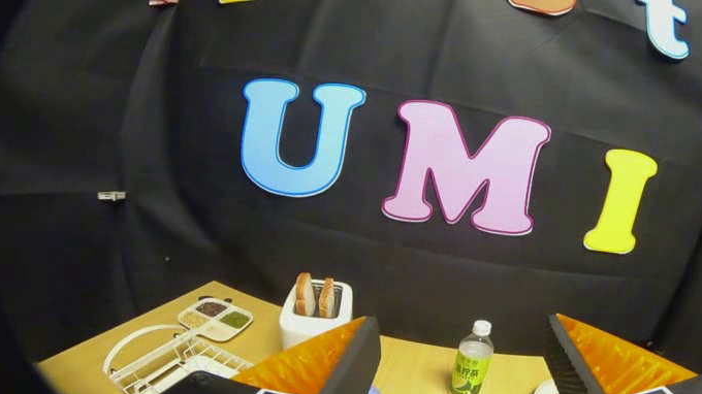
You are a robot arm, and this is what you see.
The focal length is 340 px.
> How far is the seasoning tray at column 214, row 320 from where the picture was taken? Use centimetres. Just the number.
68.9
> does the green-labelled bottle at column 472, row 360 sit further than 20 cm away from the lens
Yes.
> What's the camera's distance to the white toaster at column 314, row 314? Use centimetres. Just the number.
58.0
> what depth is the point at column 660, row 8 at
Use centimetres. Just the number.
49.0
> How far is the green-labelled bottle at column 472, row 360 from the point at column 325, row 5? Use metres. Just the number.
0.933
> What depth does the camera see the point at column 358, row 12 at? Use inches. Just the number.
28.1
